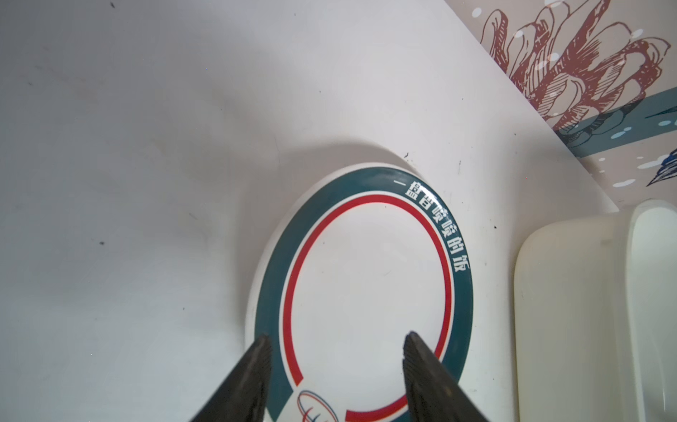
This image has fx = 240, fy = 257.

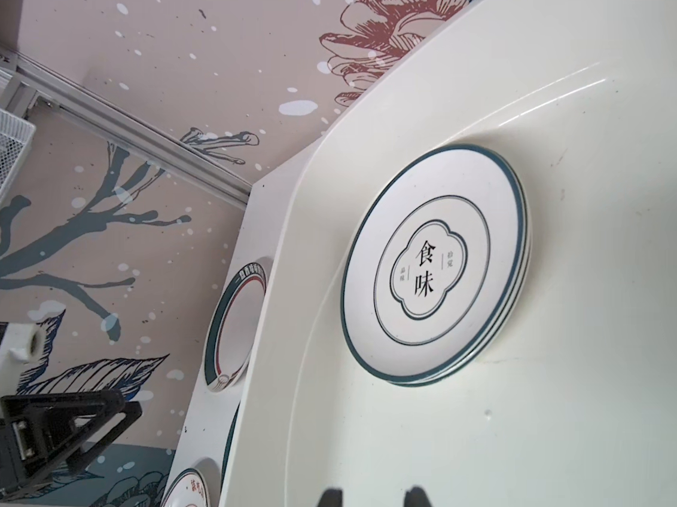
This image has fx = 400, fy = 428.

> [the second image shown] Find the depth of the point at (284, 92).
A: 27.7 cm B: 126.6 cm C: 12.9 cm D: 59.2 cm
D: 59.2 cm
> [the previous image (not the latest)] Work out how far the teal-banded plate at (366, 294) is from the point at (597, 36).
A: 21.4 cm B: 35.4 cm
B: 35.4 cm
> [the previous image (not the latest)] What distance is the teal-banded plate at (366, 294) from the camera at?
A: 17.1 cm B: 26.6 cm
A: 17.1 cm
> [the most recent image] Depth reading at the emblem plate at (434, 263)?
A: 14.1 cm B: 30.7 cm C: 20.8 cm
B: 30.7 cm
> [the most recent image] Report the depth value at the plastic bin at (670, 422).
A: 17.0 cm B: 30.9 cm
A: 17.0 cm
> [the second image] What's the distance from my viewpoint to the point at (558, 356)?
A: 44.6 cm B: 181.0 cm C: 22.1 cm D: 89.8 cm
C: 22.1 cm
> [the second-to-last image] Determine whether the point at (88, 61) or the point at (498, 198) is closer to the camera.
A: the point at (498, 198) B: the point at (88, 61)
B: the point at (88, 61)
